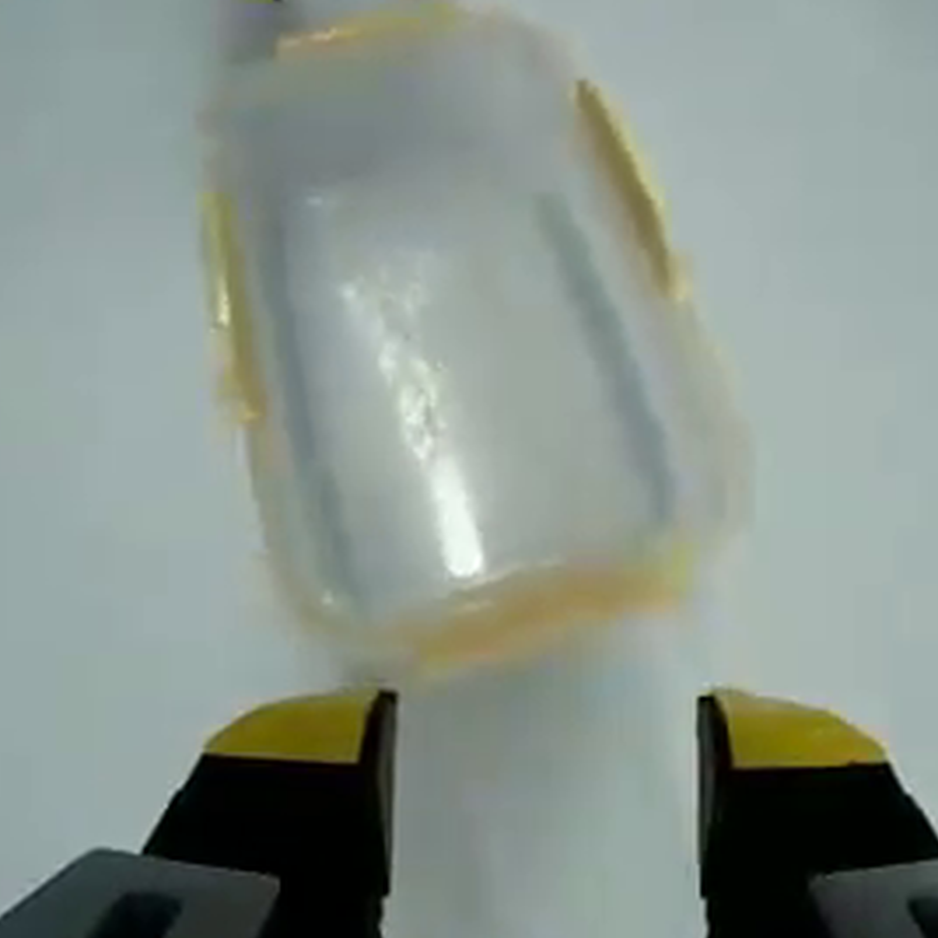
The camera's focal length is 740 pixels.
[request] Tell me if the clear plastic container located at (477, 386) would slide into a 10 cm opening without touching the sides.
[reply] No.
